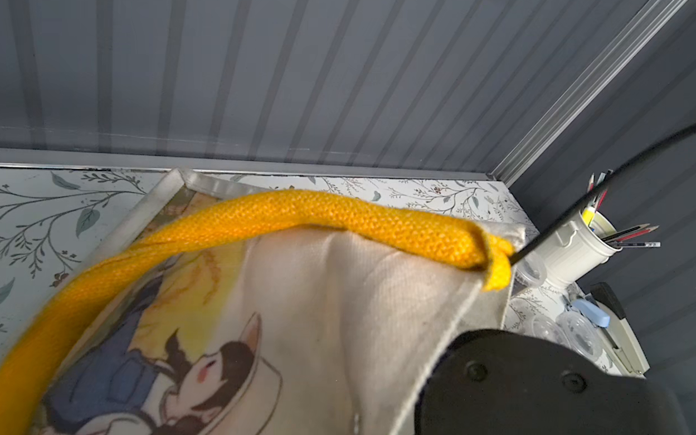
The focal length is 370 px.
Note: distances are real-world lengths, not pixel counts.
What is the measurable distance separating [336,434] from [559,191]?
0.807 metres

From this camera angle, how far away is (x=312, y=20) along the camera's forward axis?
422mm

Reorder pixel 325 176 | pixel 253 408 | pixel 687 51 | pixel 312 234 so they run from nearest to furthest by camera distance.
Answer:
pixel 253 408 → pixel 312 234 → pixel 325 176 → pixel 687 51

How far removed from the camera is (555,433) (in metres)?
0.090

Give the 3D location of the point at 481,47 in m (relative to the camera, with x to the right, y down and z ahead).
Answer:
(0.195, -0.228, 0.554)

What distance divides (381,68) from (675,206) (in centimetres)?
54.4

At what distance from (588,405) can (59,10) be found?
43.5cm

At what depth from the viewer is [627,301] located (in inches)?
26.31

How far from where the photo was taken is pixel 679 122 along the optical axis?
610 mm

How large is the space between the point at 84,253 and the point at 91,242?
0.012m

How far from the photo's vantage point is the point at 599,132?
2.313 feet

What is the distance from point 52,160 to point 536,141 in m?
0.805

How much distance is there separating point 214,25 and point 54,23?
0.129 m

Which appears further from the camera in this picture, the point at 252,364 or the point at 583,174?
the point at 583,174

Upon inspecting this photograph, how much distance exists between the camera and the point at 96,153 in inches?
16.43

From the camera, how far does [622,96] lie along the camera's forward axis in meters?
0.675

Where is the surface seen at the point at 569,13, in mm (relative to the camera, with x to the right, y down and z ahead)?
(334, -285, 572)

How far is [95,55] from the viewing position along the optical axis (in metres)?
0.366

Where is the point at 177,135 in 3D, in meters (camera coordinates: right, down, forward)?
(-0.202, -0.090, 0.462)

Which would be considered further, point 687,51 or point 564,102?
point 564,102

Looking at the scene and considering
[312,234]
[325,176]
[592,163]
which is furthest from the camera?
[592,163]

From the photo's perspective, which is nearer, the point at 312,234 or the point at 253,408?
the point at 253,408

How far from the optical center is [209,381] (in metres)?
0.116
